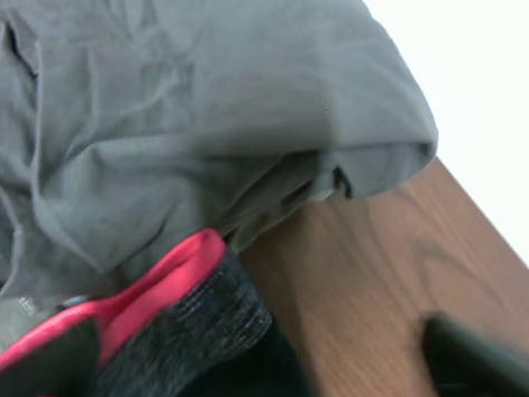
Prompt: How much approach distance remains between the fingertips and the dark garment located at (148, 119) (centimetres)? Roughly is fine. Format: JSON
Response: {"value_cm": 9}

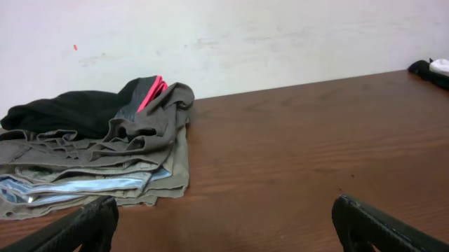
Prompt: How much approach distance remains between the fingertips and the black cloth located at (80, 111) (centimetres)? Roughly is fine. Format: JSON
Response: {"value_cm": 30}

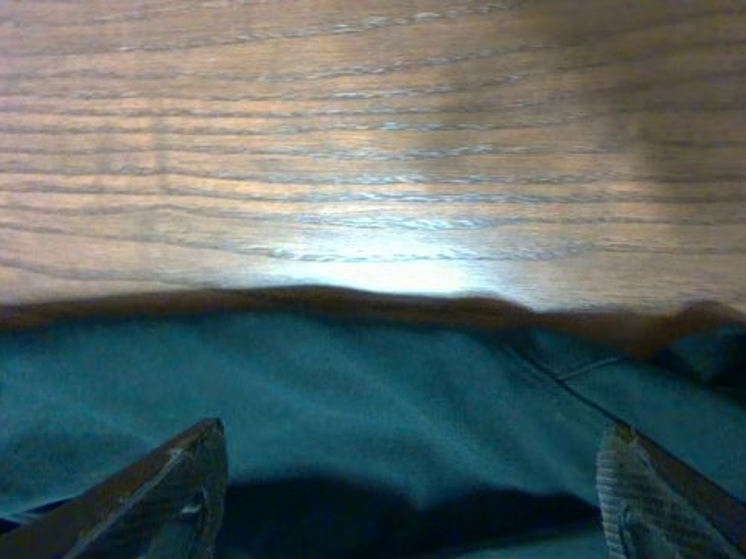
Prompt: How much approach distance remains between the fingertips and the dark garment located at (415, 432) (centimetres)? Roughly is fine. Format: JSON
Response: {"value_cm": 6}

